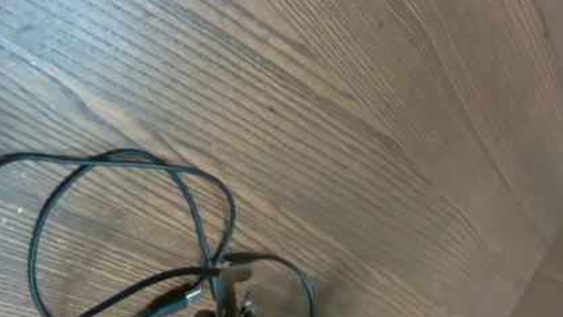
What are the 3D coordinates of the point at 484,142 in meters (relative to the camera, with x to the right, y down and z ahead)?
(0.259, -0.020, 0.597)

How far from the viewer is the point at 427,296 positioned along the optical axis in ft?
2.053

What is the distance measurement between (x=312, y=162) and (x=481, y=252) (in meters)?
0.429

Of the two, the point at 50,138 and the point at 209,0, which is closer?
the point at 50,138

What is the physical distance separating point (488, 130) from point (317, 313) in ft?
1.065

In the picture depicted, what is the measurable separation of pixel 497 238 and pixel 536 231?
154mm

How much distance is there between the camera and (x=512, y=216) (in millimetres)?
731

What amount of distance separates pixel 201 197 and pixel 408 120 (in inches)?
9.80

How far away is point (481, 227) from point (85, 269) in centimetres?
57.3

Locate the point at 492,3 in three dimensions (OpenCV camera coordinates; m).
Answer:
(0.227, -0.169, 0.512)

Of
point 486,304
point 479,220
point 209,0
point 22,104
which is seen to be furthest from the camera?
point 486,304

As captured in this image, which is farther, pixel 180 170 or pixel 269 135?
pixel 269 135

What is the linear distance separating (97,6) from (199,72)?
7.9 cm

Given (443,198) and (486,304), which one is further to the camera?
(486,304)

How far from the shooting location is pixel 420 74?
1.529ft

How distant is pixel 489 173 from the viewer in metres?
0.633

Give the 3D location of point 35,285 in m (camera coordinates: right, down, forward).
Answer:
(-0.159, 0.082, 0.264)

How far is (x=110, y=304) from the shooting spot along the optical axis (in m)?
0.304

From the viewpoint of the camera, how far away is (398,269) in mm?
552

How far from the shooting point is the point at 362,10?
1.269 feet

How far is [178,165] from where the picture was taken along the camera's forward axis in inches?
12.25

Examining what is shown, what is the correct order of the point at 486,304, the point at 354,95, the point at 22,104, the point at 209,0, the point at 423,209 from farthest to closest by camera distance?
the point at 486,304 → the point at 423,209 → the point at 354,95 → the point at 209,0 → the point at 22,104

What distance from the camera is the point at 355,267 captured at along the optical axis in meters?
0.493
